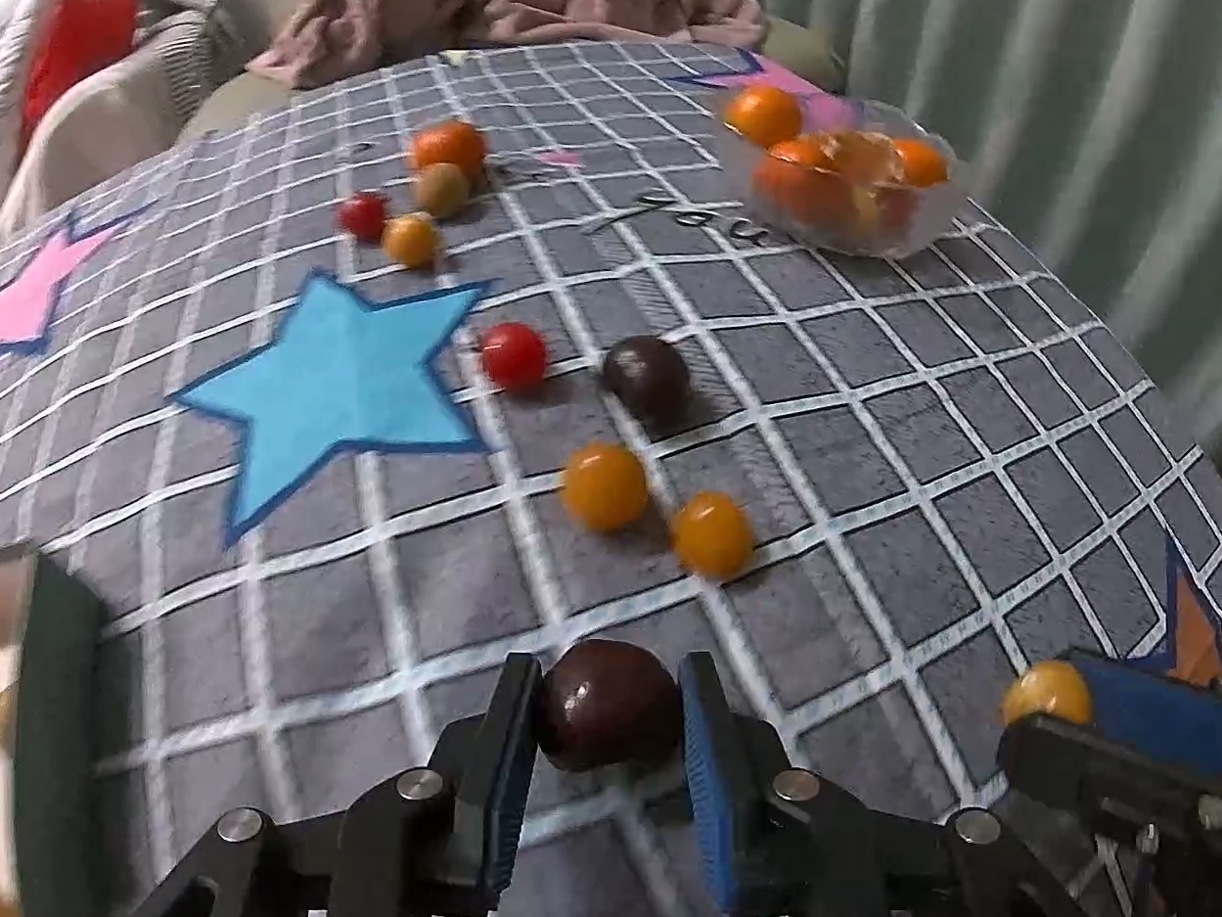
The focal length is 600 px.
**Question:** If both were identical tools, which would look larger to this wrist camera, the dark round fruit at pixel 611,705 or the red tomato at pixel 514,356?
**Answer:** the dark round fruit

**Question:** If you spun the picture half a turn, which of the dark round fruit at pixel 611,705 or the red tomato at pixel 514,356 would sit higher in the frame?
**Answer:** the dark round fruit

